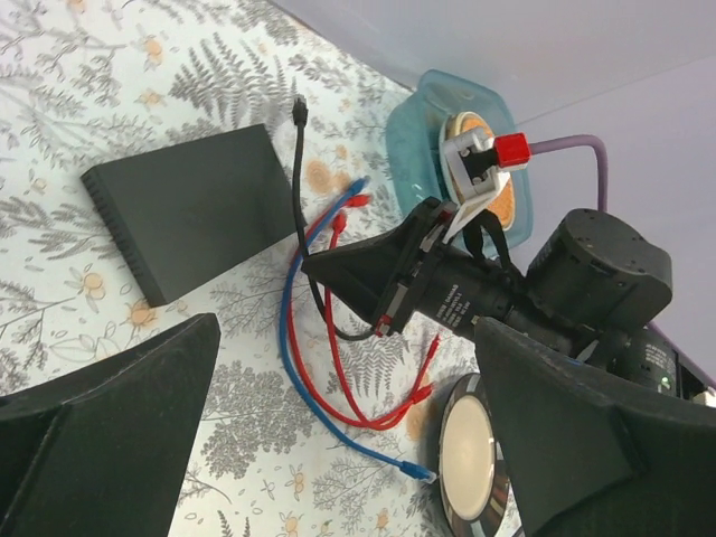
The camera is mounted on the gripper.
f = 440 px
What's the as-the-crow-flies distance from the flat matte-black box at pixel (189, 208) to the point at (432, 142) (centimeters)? 45.8 centimeters
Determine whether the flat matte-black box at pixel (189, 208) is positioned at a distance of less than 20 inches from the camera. yes
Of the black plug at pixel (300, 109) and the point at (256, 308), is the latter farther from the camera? no
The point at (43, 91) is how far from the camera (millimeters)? 279 millimeters
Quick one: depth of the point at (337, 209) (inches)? 18.4 inches
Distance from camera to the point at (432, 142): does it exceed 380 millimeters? yes
